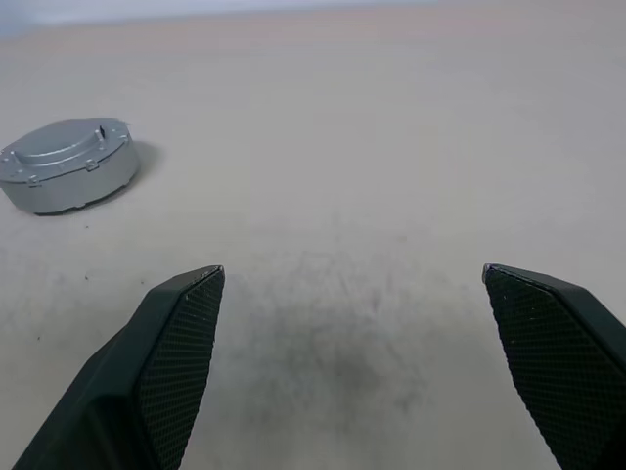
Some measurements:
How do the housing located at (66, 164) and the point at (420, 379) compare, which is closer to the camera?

the point at (420, 379)

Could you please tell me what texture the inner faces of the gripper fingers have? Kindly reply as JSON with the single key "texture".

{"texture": "ridged"}

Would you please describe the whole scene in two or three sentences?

The photo looks across a pale, mostly empty surface with some darker smudges and a few small specks on it. A round grey part with a raised centre sits at the upper left, partly cut off by the edge of the photo. Two dark gripper fingers reach in from the lower left and lower right, with nothing held between them.

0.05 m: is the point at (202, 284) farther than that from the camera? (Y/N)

Y

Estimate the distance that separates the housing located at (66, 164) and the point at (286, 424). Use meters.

approx. 0.176 m

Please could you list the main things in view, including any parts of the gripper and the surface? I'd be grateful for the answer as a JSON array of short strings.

["round grey part", "left gripper finger", "right gripper finger", "pale smudged surface"]

